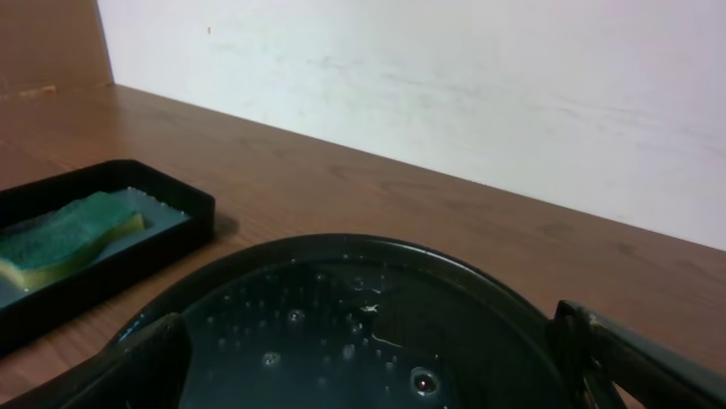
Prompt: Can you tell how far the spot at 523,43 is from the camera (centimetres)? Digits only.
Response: 49.0

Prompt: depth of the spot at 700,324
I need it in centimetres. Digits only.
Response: 36.4

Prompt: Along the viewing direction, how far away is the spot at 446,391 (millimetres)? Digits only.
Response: 264

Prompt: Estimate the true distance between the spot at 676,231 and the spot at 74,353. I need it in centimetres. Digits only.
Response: 70.0

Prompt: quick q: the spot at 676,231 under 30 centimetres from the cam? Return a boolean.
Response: false

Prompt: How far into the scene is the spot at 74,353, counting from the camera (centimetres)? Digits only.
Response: 27.1

